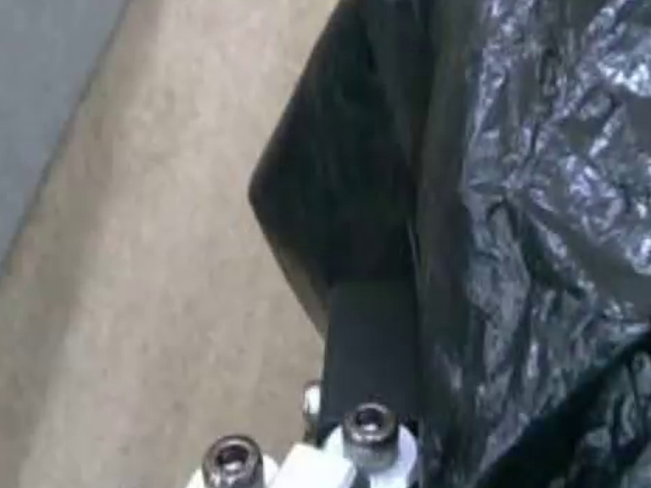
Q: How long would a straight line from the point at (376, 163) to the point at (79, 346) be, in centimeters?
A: About 41.5cm.
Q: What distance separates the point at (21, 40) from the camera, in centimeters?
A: About 47.9cm.
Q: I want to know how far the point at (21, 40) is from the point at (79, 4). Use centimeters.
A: About 6.4cm.
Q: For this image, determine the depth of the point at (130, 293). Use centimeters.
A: About 49.9cm.
